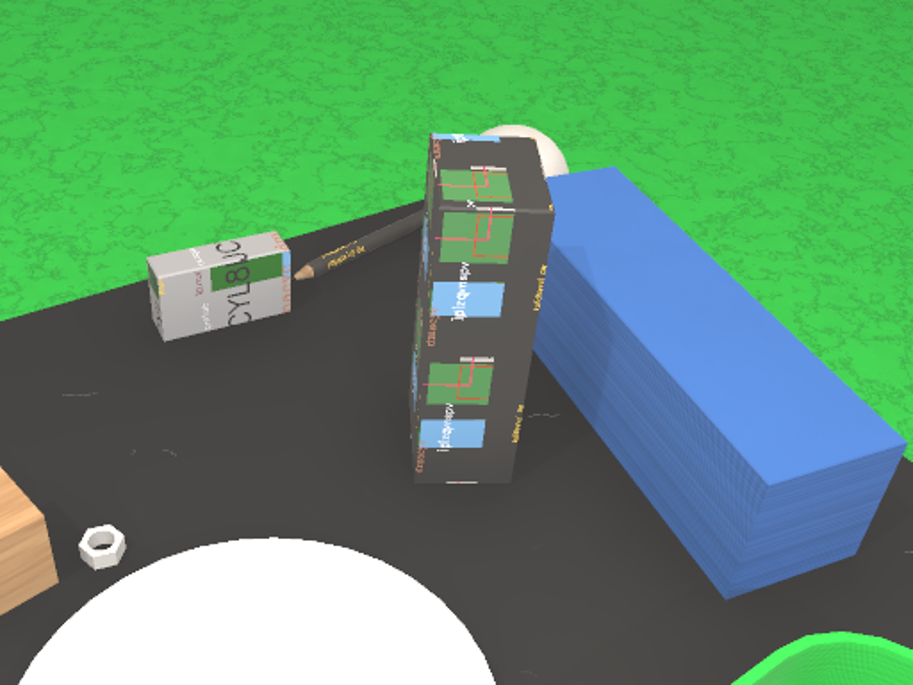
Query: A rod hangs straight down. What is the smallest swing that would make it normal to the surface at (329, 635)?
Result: 29°
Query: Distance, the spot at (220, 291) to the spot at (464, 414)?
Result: 13.4 cm
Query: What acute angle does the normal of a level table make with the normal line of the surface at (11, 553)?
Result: 90°
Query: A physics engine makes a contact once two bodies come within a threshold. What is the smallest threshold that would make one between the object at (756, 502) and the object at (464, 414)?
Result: 2.9 cm
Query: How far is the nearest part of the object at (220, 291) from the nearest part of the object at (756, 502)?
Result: 9.3 cm
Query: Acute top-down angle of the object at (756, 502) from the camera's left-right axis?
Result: 66°
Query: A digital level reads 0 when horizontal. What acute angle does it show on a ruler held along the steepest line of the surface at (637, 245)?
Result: 0°
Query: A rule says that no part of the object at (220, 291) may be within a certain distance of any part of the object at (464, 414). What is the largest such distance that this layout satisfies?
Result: 7.6 cm
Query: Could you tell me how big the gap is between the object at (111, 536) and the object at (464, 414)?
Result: 10.6 cm
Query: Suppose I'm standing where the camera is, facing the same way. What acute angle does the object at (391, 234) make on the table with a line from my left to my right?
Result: 46°
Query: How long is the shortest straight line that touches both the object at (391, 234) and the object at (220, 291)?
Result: 0.7 cm
